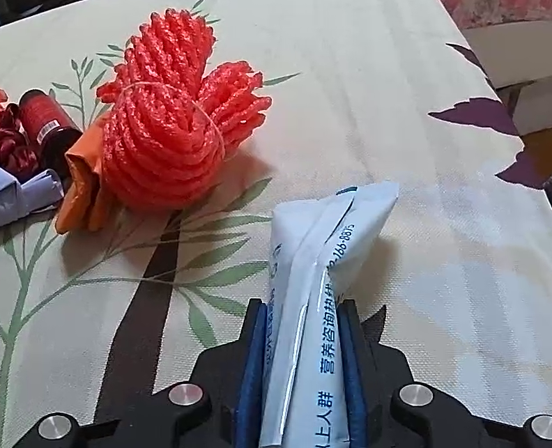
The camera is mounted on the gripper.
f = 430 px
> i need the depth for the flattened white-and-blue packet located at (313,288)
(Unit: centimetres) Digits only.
10.8
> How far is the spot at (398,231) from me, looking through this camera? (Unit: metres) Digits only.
0.149
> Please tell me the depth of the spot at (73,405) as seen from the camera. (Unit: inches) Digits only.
4.6
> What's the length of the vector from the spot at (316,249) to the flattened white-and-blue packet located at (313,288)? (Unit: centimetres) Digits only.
1.3
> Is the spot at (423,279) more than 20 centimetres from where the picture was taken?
no
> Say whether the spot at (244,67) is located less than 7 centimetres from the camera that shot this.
no
